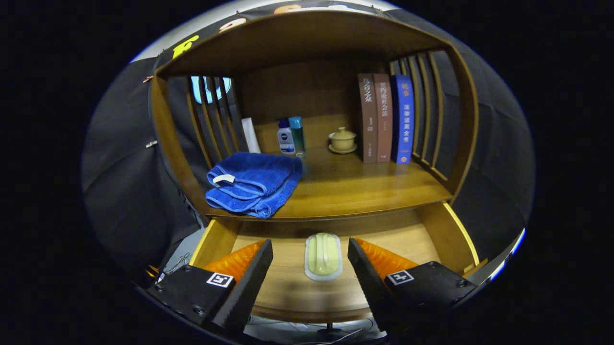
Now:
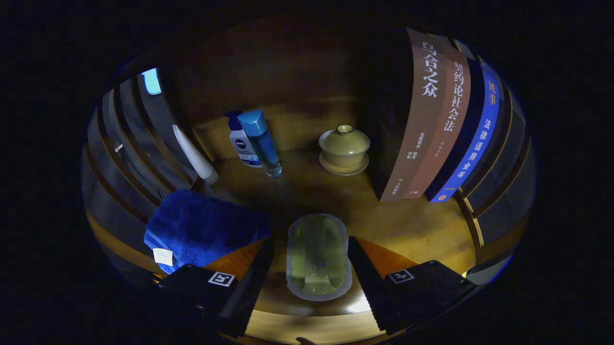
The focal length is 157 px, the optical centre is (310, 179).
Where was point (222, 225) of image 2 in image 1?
[278, 159]
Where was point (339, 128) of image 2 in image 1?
[339, 129]
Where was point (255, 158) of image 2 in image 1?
[291, 146]
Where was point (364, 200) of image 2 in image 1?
[354, 162]
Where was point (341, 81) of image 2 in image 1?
[340, 105]
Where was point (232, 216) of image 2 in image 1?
[284, 157]
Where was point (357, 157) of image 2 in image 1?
[348, 141]
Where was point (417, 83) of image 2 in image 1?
[362, 97]
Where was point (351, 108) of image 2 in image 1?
[347, 120]
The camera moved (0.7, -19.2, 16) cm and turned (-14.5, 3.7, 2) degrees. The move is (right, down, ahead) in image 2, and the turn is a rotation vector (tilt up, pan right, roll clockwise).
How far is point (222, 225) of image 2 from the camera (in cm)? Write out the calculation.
In image 1: (278, 159)
Lens distortion: too large to triangulate
Estimated depth ≈ 15.5 cm
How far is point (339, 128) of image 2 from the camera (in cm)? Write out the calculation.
In image 1: (339, 129)
Lens distortion: too large to triangulate
Estimated depth ≈ 23.1 cm
